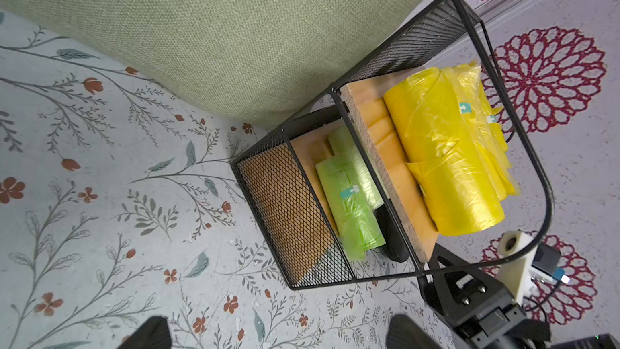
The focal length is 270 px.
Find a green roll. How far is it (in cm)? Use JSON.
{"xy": [361, 236], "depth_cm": 23.9}
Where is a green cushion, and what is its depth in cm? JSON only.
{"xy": [244, 20], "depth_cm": 19.5}
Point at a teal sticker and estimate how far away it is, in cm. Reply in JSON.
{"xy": [353, 189], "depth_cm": 24.5}
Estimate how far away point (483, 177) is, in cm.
21.8
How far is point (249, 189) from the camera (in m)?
0.313
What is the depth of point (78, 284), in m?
0.194
